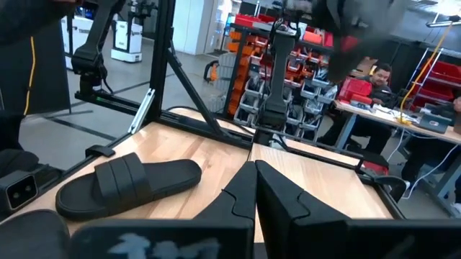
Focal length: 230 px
(1) What width must the gripper clear to close on the protruding slide at (127, 183)? A rough figure will do. Tell me briefly.
Solution: To grasp the protruding slide at (127, 183), the gripper must open about 9 cm.
(2) Can you tell how far the protruding slide at (127, 183) is from the camera? A rough figure will do. Tell me briefly.
Solution: The distance from the camera to the protruding slide at (127, 183) is 39 cm.
